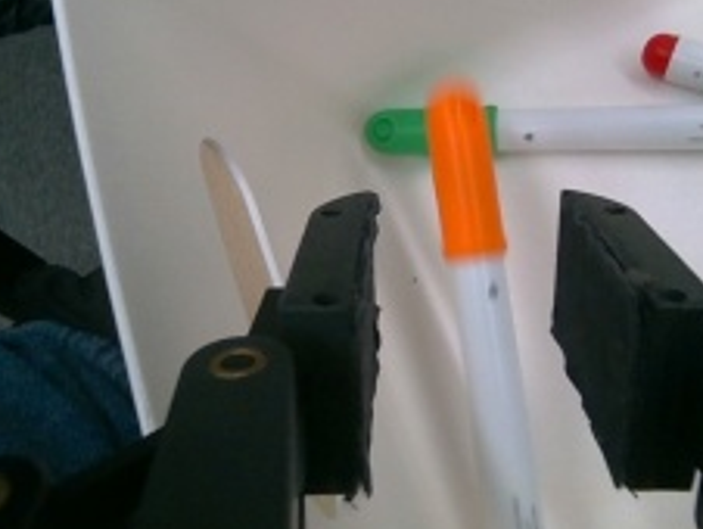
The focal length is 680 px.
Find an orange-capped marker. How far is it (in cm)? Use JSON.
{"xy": [458, 129], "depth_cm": 21.1}
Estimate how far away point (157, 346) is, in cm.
9.5
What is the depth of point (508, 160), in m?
0.234
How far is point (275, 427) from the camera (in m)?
0.061
